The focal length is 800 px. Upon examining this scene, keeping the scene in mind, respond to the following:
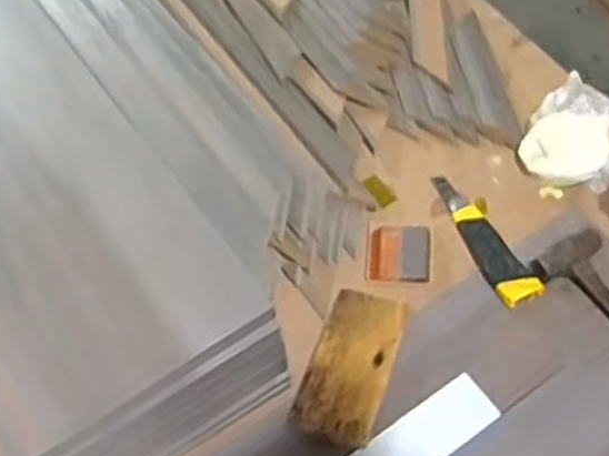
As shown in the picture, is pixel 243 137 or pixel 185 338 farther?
pixel 243 137

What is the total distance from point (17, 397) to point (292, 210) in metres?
0.30

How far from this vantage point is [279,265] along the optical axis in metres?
0.80

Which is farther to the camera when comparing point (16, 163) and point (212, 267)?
point (16, 163)

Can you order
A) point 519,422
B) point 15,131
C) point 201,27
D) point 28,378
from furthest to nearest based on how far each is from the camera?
point 201,27, point 15,131, point 519,422, point 28,378

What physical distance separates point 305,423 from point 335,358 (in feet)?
0.21

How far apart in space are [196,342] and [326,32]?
17.66 inches

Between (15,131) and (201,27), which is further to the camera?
(201,27)

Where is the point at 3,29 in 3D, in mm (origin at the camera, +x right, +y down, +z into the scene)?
(-298, -198, 840)

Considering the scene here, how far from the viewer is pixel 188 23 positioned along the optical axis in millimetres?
960

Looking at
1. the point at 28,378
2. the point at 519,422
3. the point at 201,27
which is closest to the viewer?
the point at 28,378

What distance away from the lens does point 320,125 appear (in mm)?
885

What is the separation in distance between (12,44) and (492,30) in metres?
0.54

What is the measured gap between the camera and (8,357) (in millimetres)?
645

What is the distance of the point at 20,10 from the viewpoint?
2.797 ft

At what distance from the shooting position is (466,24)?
0.97 m

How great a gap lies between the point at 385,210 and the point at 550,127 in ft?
0.65

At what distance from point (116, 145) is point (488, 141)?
1.312ft

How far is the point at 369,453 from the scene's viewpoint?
683mm

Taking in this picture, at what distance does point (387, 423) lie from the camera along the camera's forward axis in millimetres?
704

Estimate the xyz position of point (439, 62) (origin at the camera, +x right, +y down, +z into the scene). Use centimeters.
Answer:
(15.7, -19.3, 92.9)

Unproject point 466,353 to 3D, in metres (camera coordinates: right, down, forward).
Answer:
(0.154, 0.120, 0.747)

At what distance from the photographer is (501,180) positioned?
0.86m
